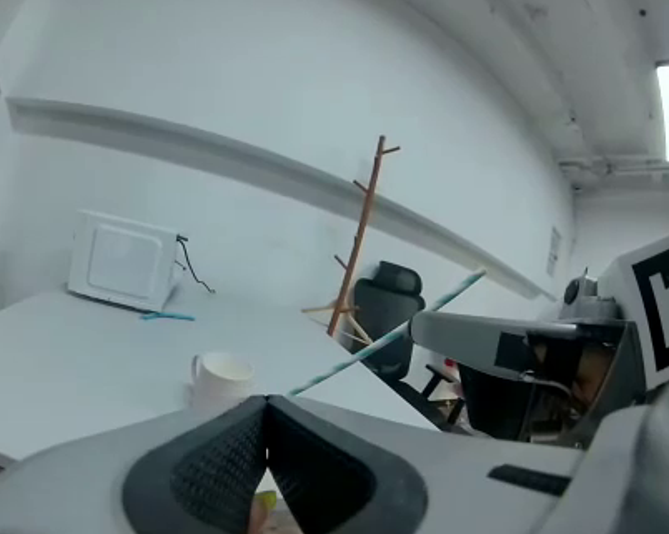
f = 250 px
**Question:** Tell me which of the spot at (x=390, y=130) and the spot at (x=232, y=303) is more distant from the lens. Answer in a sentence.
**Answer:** Of the spot at (x=390, y=130) and the spot at (x=232, y=303), the one with the larger depth is the spot at (x=390, y=130).

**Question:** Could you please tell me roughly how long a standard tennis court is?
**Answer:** A standard tennis court is about 23.8 metres (78 feet) long.

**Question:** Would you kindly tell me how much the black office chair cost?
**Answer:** Sorry, the photo can't tell me that.

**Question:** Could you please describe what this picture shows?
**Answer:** A dark gripper is held over a white table with a mug and a white box-shaped object on it, in a white-walled room with a wooden stand, an office chair and some grey equipment.

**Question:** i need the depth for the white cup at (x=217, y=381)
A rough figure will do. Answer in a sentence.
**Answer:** From the viewpoint of this photo, the white cup at (x=217, y=381) is 298 mm away.

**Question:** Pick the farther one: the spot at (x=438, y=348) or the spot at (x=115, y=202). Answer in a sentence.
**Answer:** Depth comparison of the spot at (x=438, y=348) and the spot at (x=115, y=202): the farther is the spot at (x=115, y=202).

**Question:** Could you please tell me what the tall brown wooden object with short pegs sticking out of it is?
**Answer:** A wooden coat rack

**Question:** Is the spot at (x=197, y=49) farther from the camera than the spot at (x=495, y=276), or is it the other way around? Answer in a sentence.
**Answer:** For the spot at (x=197, y=49) versus the spot at (x=495, y=276), the deeper object is the spot at (x=495, y=276).

